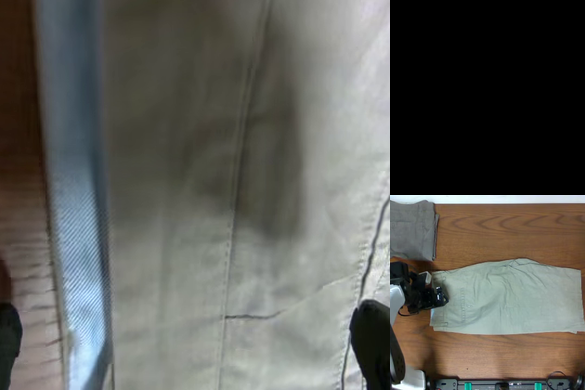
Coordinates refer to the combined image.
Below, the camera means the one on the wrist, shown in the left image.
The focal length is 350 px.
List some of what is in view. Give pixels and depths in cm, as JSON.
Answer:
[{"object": "pale blue waistband", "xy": [77, 218], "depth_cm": 9.8}]

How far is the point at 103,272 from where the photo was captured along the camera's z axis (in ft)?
0.351

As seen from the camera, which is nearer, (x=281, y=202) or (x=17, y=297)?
(x=17, y=297)

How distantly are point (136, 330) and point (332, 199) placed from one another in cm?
8.4

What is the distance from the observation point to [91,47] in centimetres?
8.5

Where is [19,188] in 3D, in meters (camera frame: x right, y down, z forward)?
(-0.047, -0.002, 0.092)

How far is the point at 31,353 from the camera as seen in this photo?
10.7 cm

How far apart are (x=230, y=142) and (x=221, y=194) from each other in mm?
17

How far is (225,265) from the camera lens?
122mm

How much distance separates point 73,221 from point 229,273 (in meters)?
0.056

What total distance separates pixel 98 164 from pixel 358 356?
86 millimetres

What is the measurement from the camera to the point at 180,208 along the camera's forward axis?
110 millimetres

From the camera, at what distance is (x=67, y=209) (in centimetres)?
9.6

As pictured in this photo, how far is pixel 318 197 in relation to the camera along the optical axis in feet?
0.416

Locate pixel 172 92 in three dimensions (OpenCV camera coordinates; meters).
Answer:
(-0.006, -0.028, 0.097)

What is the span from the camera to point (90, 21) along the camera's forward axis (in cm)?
8.3

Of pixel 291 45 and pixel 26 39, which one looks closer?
pixel 26 39
